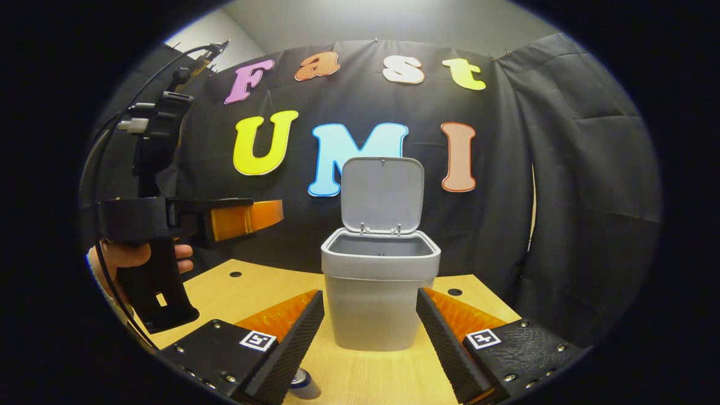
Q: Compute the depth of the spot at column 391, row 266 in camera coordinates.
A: 263 mm.
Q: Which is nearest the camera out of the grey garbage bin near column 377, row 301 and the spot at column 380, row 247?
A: The grey garbage bin near column 377, row 301.
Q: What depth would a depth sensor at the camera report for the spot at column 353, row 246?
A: 465 mm.
